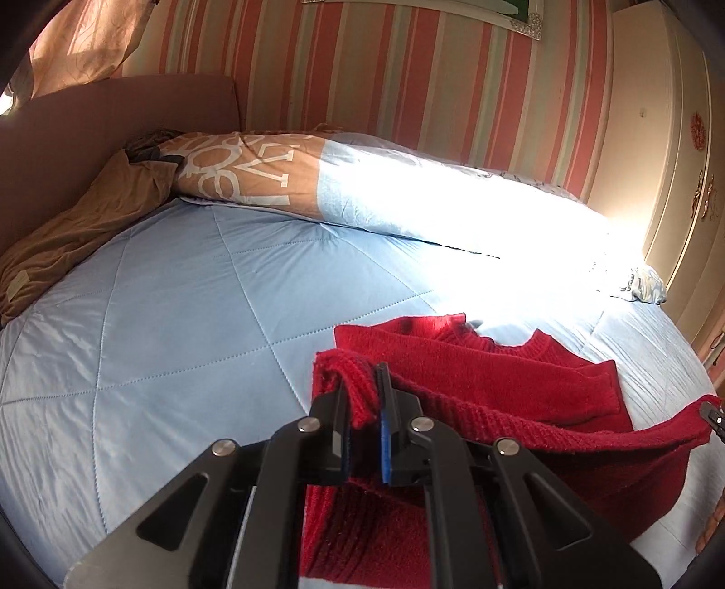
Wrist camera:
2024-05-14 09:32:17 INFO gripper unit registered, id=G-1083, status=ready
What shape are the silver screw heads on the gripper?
Round
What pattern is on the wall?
The wall has vertical stripes.
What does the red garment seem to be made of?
It seems to be made of a soft knitted fabric.
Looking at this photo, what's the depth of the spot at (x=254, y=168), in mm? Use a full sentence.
In camera coordinates, the spot at (x=254, y=168) has a depth of 613 millimetres.
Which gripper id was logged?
The logged gripper id is G-1083.
